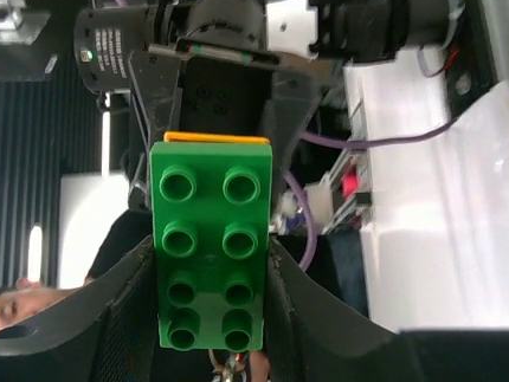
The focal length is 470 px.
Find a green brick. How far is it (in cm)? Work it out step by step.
Location: (212, 188)
Edge pixels: (155, 245), (267, 249)
Apparent size = √((267 − 155)² + (249 − 245)²) = 112 px
Actual size ≈ 3.0 cm
Distance from the camera = focal length × actual size / apparent size = 470 × 3.0 / 112 = 12.6 cm
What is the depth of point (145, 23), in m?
0.29
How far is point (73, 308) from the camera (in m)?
0.09
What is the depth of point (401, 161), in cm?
70.8
